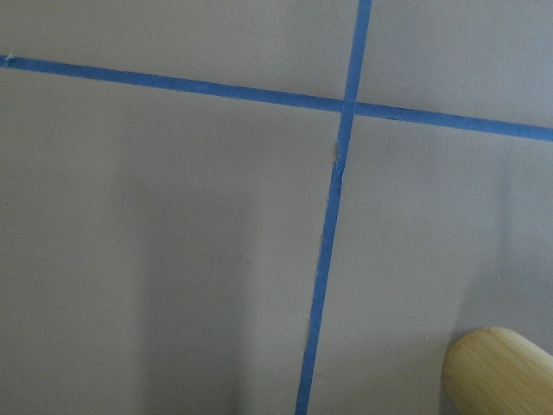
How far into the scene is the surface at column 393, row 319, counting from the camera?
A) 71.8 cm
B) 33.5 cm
B
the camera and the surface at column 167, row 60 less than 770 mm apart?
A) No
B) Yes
B
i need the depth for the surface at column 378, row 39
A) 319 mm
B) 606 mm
A
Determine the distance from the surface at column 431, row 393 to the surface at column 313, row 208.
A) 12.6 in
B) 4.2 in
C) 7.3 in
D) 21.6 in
C
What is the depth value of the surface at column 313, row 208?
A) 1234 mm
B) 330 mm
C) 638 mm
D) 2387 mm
B
